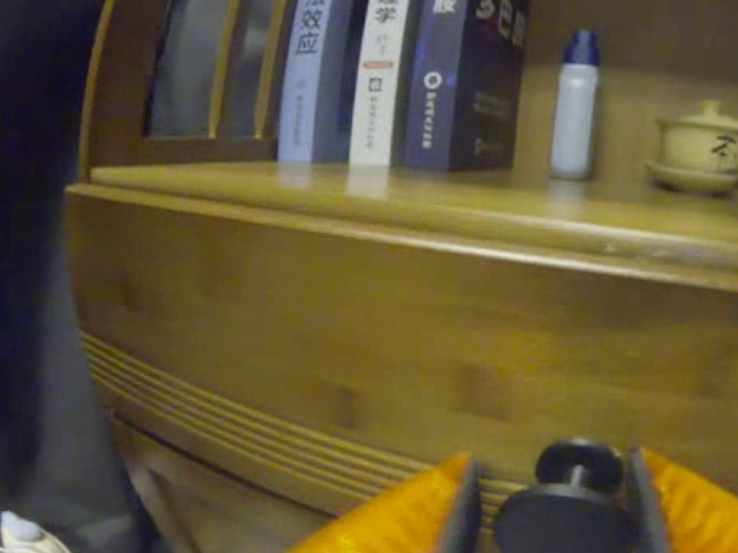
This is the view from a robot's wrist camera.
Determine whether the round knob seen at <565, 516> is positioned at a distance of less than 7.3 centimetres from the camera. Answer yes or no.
no

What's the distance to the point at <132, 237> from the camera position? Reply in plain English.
Estimated at 20.7 centimetres.

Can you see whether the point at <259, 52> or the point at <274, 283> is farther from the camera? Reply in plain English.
The point at <259, 52>, it's more distant.

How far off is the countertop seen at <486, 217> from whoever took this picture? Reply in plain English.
Looks like 14.6 centimetres.

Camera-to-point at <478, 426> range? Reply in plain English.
Around 14.5 centimetres.

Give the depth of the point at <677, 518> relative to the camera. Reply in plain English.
Roughly 8.9 centimetres.

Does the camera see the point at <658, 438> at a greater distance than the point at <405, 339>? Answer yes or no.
no

